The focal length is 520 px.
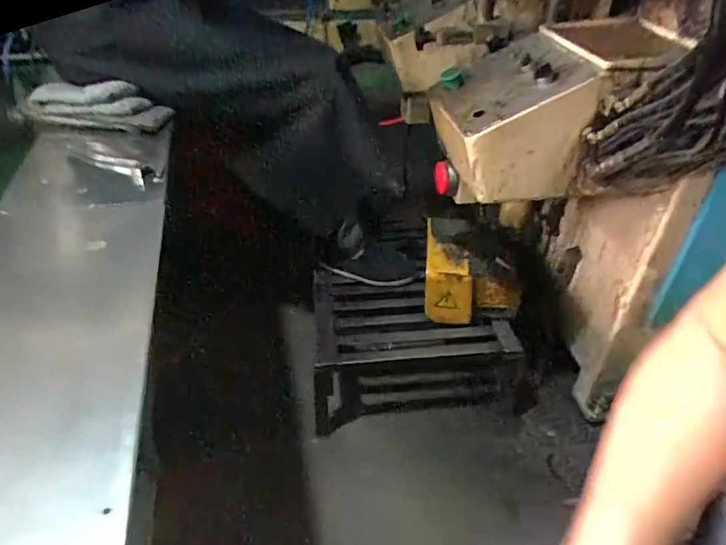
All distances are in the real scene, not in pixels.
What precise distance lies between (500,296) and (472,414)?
319mm

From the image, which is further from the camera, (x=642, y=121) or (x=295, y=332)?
(x=295, y=332)

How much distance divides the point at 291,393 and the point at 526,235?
2.437ft

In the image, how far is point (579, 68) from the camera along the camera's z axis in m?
0.813

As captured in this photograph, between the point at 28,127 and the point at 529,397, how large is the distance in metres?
1.215

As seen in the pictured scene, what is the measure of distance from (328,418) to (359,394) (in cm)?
9.7

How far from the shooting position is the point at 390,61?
1349 millimetres

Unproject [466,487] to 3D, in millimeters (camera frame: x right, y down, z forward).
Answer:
(263, 545, 1324)

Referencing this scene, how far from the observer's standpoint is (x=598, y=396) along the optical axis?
4.141ft

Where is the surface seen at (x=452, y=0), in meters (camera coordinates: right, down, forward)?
(0.233, -0.710, 1.362)

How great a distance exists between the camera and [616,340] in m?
1.164

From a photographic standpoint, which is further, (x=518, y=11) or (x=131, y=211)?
(x=518, y=11)

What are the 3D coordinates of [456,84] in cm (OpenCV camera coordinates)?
(16.8, -33.9, 94.0)

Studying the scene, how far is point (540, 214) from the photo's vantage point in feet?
4.572

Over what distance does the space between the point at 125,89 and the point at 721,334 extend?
98.2 centimetres

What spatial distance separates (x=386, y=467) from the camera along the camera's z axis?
4.268ft

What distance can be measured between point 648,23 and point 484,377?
81.3 centimetres

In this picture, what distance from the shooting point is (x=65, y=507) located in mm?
398

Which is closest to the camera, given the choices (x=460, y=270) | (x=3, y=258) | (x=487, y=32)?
(x=3, y=258)

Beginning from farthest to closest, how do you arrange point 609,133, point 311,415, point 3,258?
1. point 311,415
2. point 609,133
3. point 3,258

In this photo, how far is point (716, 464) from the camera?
0.311 metres

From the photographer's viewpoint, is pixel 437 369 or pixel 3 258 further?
pixel 437 369

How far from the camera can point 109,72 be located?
94.6 centimetres
